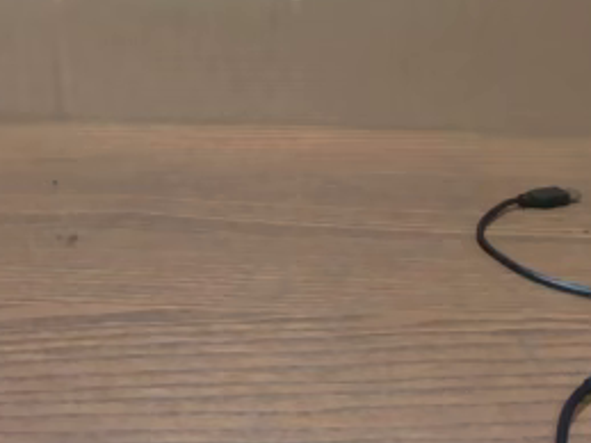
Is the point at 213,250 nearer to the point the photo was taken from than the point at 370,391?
nope
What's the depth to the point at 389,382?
36.8 centimetres
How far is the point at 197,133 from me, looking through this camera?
60.9 centimetres
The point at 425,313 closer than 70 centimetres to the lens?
yep
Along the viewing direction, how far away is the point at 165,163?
56.2 centimetres
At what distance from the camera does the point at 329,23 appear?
58.7 centimetres
